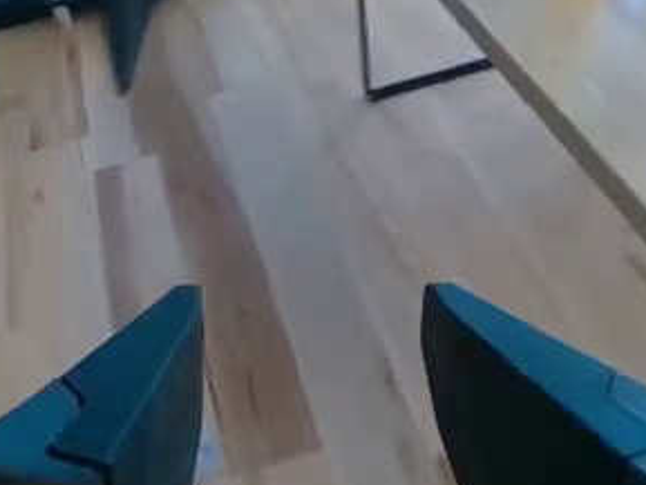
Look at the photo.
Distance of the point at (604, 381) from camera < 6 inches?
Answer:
yep
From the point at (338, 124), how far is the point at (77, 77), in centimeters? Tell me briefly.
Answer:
As the crow flies, the point at (338, 124) to the point at (77, 77) is 21.5 centimeters.
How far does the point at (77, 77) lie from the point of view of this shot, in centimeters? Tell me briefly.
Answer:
The depth of the point at (77, 77) is 53.8 centimeters.
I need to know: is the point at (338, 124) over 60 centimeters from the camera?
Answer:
nope
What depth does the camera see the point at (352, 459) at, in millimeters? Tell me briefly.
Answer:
From the lens, the point at (352, 459) is about 330 millimeters away.
